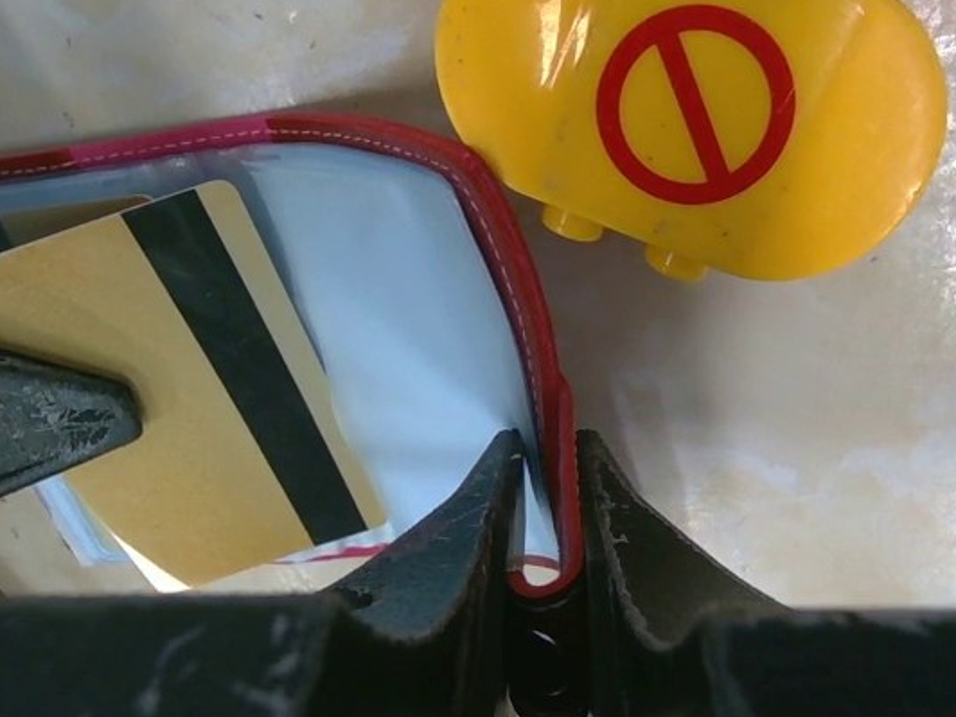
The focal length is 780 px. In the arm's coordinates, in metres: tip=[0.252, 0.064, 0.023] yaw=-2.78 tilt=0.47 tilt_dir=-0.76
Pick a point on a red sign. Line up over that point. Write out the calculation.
Red sign: at (658, 31)
Going straight down, the gripper lands at: (564, 415)
Offset right in the picture ≈ 0.019 m
Offset up in the picture ≈ 0.076 m
Picture right, in the arm's axes = (cos(yaw), sin(yaw)) = (cos(-2.78), sin(-2.78)) = (-0.935, -0.354)
Picture up, in the arm's axes = (-sin(yaw), cos(yaw)) = (0.354, -0.935)
Move = offset right * picture right + offset up * picture up = 0.019 * (-0.935, -0.354) + 0.076 * (0.354, -0.935) = (0.009, -0.078) m
Goal = tip + move = (0.252, 0.064) + (0.009, -0.078) = (0.261, -0.014) m
Distance to move = sqrt(0.009^2 + (-0.078)^2) = 0.079 m
Lined up already (within 0.02 m)? 0.079 >= 0.02, so no
